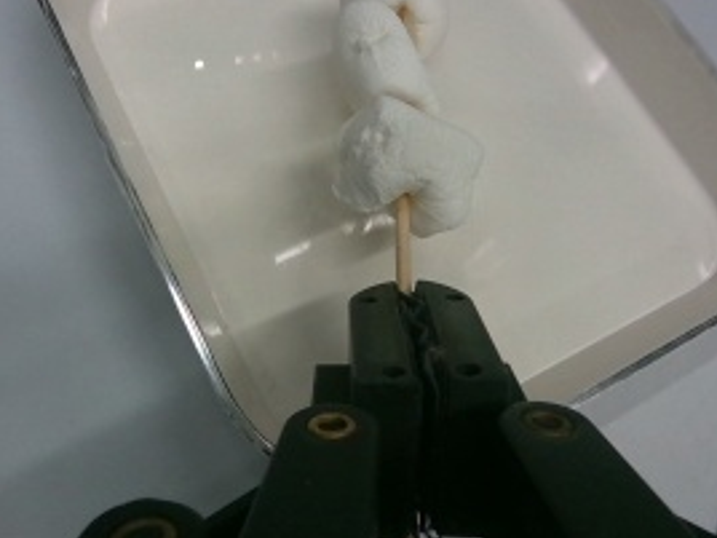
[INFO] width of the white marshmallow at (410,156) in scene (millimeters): 15
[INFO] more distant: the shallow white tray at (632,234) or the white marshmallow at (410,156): shallow white tray
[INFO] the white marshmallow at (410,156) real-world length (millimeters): 24
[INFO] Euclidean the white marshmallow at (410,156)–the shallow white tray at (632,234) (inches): 3
